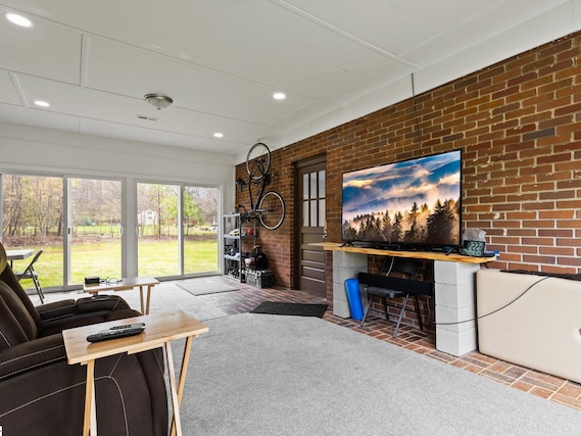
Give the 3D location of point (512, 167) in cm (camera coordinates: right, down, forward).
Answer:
(188, -42, 268)

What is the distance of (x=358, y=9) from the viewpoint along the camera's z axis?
2430mm

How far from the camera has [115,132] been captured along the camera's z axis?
5.67 m

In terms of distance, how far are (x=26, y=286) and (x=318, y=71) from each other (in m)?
5.77

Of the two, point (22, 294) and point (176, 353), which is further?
point (176, 353)

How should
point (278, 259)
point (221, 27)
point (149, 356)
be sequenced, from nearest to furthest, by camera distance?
point (149, 356)
point (221, 27)
point (278, 259)

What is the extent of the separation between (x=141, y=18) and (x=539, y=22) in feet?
10.2

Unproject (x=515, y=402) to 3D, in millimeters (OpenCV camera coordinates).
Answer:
(1407, 1157, 1983)

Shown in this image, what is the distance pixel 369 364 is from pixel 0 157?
6.15 m

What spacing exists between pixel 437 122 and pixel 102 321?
11.3 ft

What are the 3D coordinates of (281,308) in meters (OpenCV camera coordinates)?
(-0.12, 1.22, 4.33)

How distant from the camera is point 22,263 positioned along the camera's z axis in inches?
217

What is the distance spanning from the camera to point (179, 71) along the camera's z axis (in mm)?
3428

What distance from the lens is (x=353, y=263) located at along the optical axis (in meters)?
3.94

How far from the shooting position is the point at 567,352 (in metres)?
2.20

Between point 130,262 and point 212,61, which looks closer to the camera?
point 212,61

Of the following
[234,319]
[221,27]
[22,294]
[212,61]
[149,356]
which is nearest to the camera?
[149,356]

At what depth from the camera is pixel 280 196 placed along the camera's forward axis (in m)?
5.89

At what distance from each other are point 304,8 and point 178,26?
3.42 ft

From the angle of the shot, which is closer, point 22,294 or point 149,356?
point 149,356

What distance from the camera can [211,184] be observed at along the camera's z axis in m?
7.23

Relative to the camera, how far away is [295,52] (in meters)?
3.04

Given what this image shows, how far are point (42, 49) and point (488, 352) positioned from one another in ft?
15.5
